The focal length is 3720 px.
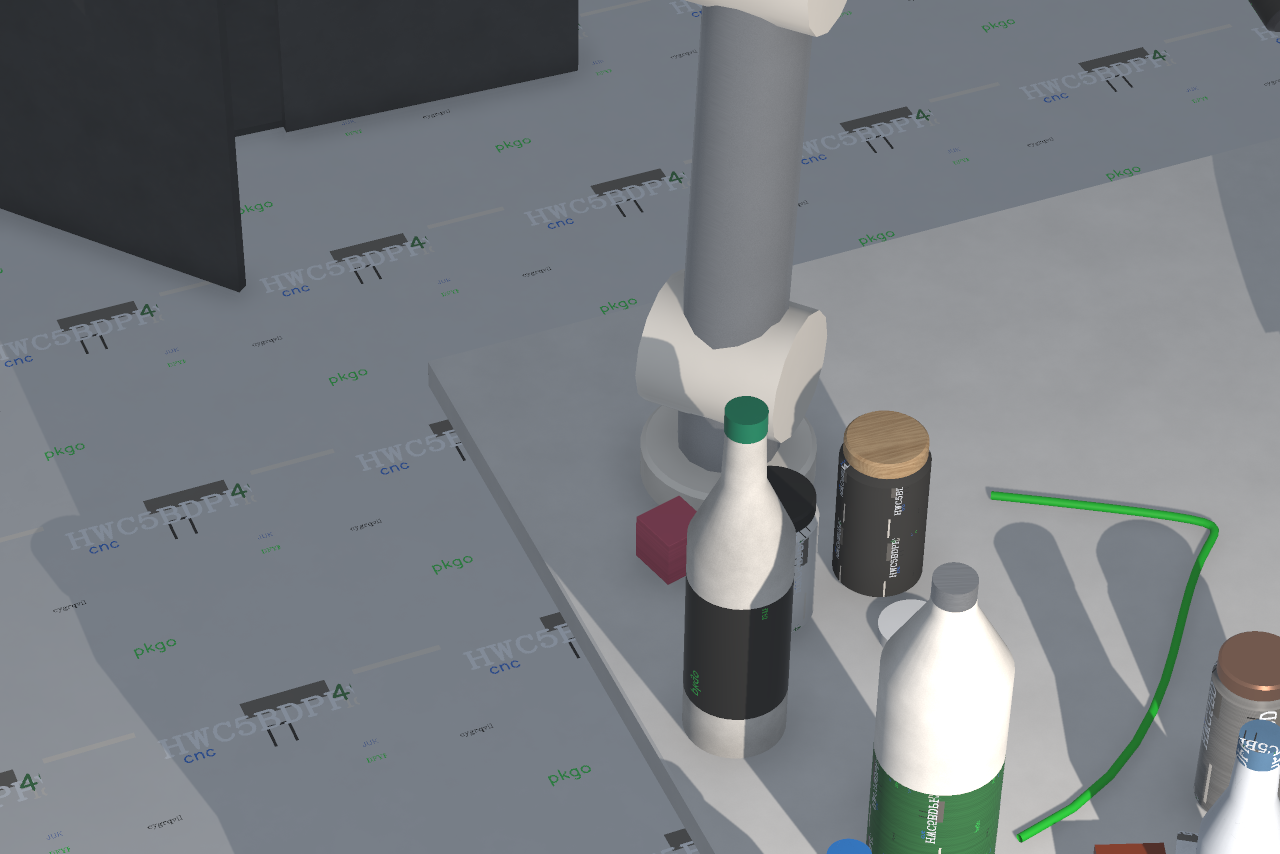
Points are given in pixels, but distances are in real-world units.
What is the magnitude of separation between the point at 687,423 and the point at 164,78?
1.27 m

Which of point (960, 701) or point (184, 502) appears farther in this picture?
point (184, 502)

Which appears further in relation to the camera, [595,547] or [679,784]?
[595,547]

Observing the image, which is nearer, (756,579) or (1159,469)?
(756,579)

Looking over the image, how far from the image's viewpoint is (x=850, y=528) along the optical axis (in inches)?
108.87

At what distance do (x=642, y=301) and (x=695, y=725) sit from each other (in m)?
1.46

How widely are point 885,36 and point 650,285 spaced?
1.814ft

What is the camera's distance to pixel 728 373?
2.78 metres

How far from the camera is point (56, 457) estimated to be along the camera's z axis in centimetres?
388.6

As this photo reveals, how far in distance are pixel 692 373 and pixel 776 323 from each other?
7.4 centimetres

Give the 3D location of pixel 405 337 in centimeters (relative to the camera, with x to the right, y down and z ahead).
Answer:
(-25.5, -9.7, 403.7)

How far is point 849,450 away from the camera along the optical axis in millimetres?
2728

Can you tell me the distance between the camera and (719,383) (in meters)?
2.78

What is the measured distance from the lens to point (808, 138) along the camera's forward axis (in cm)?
431.2

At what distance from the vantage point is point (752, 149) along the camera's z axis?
266.8 cm

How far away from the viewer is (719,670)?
8.608 feet

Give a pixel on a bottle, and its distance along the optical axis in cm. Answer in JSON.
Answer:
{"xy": [739, 599], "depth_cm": 257.4}

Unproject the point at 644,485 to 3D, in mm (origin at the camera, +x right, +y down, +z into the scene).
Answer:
(4, 45, 2890)
